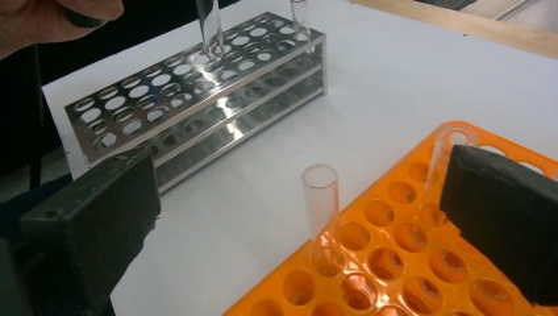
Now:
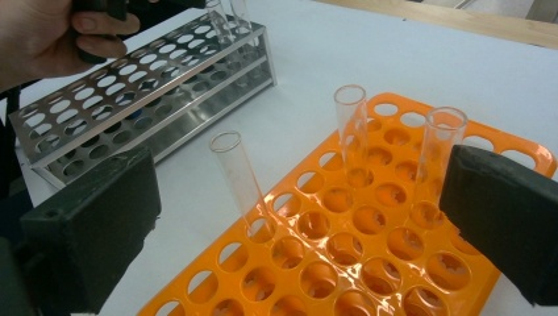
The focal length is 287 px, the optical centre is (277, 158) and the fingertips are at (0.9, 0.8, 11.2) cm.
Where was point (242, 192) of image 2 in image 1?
[320, 223]
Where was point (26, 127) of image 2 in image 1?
[83, 122]
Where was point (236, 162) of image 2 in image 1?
[322, 196]
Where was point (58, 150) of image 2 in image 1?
[115, 150]
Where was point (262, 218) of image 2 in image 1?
[329, 248]
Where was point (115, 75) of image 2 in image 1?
[169, 74]
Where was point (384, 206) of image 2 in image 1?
[463, 251]
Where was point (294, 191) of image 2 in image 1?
[362, 222]
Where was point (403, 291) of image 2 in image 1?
out of view
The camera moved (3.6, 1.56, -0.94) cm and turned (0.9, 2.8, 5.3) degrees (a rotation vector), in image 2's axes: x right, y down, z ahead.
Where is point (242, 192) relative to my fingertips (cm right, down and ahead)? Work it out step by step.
In image 1: (320, 223)
Lens distortion: small
Without the rotation = (320, 223) rotated by (-0.9, -2.8, -5.3) degrees = (312, 224)
Shift in x = 312 - 242 = 70 px
Pixels from centre = 312 - 277 = 35 px
Depth = (focal length * move right - pixels from centre * move ahead) / shift = (287 * 3.6 - 35 * (-0.94)) / 70 = (1033.2 - (-32.9)) / 70 = 1066.1 / 70 = 15.2 cm
Right of the camera = (x - centre x) * depth / focal length = (242 - 277) * 15.2 / 287 = -1.9 cm
Down from the camera = (y - centre y) * depth / focal length = (192 - 158) * 15.2 / 287 = 1.8 cm
From the fingertips = (right, down, depth) - fingertips = (-1.9, 1.8, 15.2) - (0.9, 0.8, 11.2) = (-2.8, 1.0, 4.0) cm
Between the fingers? no
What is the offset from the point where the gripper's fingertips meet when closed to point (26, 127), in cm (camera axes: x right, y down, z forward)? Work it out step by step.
In image 1: (83, 122)
Lens distortion: small
Without the rotation = (83, 122) rotated by (-0.9, -2.8, -5.3) degrees = (60, 145)
Shift in x = 60 - 26 = 34 px
Pixels from centre = 60 - 277 = -217 px
Depth = (focal length * move right - pixels from centre * move ahead) / shift = (287 * 3.6 - (-217) * (-0.94)) / 34 = (1033.2 - 203.98) / 34 = 829.22 / 34 = 24.4 cm
Right of the camera ≈ -21.6 cm
Down from the camera ≈ -2.7 cm
From the fingertips = (right, down, depth) - fingertips = (-21.6, -2.7, 24.4) - (0.9, 0.8, 11.2) = (-22.5, -3.5, 13.2) cm
Between the fingers? no
